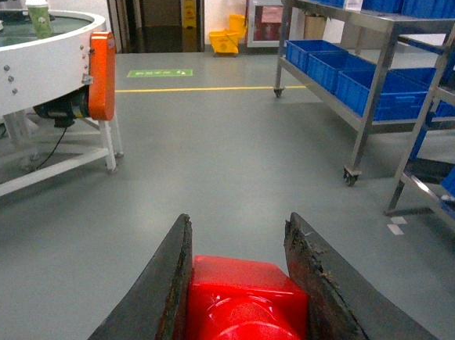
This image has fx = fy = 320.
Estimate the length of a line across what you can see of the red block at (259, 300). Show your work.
Real size: about 3.1 cm
Edge pixels: (188, 297), (307, 303)
Size in the image = sqrt((307 - 188)^2 + (303 - 297)^2) = 119 px
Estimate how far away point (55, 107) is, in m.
1.566
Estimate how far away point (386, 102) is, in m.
1.618
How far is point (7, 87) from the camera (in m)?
1.189
